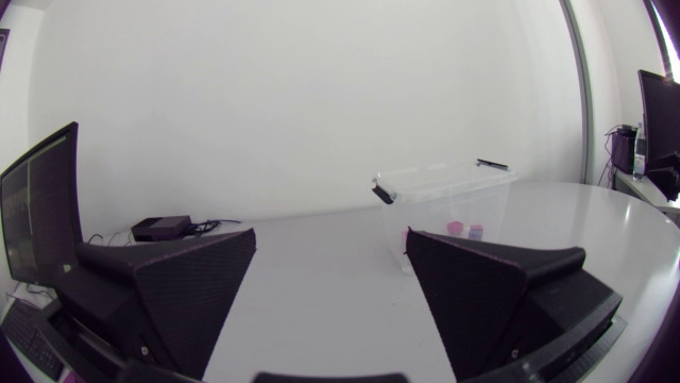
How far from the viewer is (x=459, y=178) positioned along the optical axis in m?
0.549

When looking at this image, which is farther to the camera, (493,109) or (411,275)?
(493,109)

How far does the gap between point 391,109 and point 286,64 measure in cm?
37.5

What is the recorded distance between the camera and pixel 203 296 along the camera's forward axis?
0.199 ft

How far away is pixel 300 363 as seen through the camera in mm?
253

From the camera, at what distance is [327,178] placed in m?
0.799

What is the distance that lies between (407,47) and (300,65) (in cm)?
37.0

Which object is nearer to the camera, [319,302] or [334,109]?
[319,302]

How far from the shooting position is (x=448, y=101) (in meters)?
0.753

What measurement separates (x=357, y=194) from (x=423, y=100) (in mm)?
394

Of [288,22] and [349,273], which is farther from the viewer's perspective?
[288,22]

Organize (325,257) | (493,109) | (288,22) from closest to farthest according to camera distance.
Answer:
1. (325,257)
2. (288,22)
3. (493,109)

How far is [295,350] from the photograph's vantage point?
0.907ft

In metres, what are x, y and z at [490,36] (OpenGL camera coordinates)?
(0.647, 0.552, -0.697)

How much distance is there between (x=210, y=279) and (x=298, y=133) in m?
0.724

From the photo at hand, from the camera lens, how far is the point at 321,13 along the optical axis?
684 millimetres

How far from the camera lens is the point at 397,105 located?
75.5 centimetres

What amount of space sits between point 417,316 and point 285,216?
0.594 m

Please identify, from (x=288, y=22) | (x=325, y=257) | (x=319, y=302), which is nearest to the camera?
(x=319, y=302)

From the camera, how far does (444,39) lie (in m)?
0.705

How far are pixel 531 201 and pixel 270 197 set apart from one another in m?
0.908

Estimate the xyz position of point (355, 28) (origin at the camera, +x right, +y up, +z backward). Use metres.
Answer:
(0.084, 0.484, -0.698)

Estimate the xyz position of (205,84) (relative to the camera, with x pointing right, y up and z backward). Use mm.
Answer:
(-435, 311, -722)
